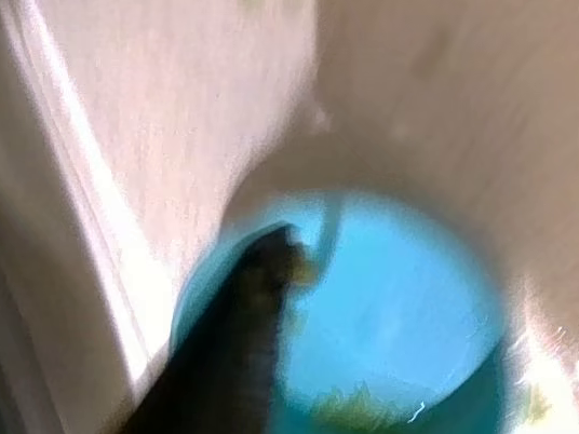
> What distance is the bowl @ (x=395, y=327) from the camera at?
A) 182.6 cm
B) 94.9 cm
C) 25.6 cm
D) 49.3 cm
C) 25.6 cm
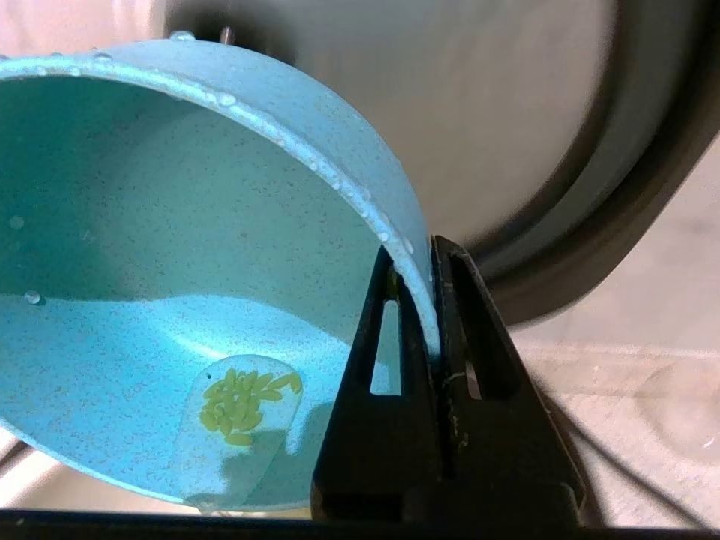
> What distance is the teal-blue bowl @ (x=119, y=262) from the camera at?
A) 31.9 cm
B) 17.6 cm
B) 17.6 cm
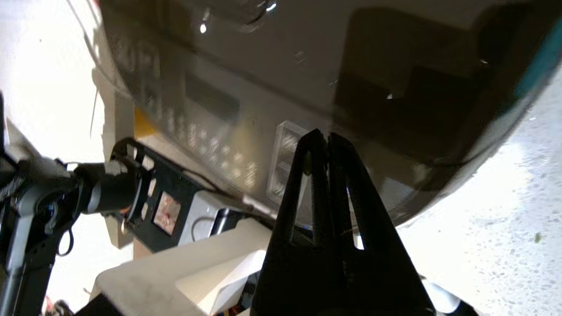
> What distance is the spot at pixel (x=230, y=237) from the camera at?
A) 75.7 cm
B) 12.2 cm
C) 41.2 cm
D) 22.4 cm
C) 41.2 cm
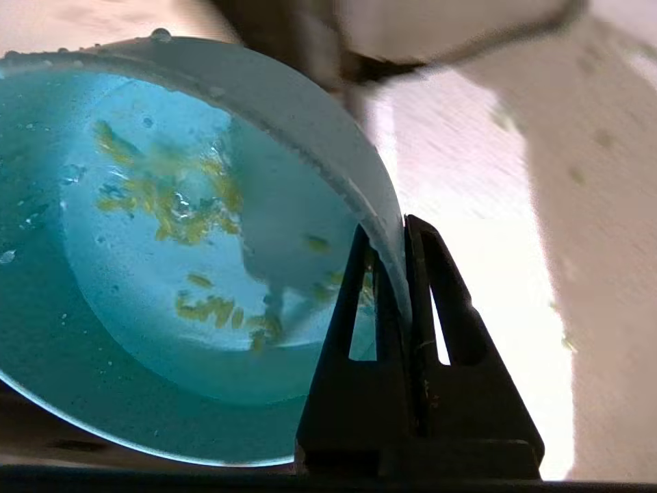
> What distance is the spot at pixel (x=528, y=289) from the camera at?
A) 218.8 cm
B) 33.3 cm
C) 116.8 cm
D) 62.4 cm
B) 33.3 cm
